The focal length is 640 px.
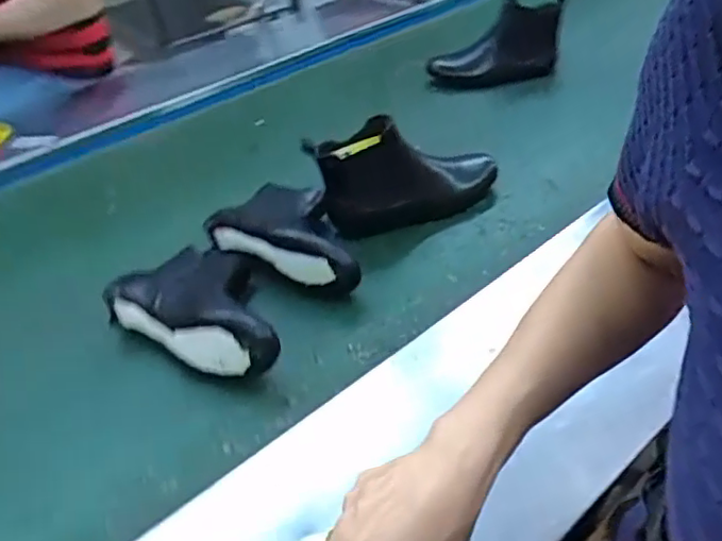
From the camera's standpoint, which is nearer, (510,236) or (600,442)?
(600,442)

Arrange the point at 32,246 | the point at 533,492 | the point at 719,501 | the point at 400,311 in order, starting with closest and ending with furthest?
the point at 719,501, the point at 533,492, the point at 400,311, the point at 32,246

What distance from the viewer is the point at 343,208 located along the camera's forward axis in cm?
90.2

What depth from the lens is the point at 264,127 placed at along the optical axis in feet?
3.770

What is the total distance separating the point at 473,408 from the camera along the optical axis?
1.239 feet

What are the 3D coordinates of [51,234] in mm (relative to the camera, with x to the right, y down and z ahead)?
(-441, -52, 961)

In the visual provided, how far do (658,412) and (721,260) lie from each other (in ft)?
1.236

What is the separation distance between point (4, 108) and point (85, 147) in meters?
0.403

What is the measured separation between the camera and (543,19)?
3.803ft

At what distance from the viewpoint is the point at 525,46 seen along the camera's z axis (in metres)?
1.153

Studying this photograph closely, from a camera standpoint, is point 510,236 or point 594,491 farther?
point 510,236

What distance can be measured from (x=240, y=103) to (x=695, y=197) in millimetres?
996

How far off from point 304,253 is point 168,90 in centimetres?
82.2

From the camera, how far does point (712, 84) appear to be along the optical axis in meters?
0.209

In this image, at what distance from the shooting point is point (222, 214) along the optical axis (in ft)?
2.717

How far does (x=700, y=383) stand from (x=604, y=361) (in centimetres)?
17.6

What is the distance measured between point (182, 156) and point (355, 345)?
551mm

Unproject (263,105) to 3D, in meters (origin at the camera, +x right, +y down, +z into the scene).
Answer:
(-0.171, -0.291, 1.150)

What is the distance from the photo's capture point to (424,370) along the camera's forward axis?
0.625 meters

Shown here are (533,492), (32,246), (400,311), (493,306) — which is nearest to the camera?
(533,492)

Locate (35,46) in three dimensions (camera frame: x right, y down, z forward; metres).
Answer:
(-0.600, -0.416, 1.239)

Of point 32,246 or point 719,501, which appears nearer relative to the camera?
point 719,501

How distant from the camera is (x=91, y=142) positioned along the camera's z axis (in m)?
1.127
